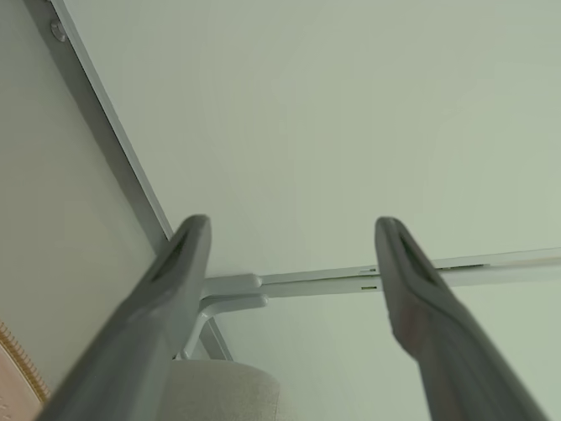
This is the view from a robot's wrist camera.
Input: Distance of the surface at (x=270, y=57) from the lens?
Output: It's 0.65 m away.
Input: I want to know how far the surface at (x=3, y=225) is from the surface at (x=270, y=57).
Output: Around 0.47 m.
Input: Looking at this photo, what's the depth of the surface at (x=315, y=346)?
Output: Roughly 1.08 m from the viewpoint.
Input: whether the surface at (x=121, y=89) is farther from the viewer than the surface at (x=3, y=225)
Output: yep
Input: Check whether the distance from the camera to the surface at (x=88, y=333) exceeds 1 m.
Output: nope
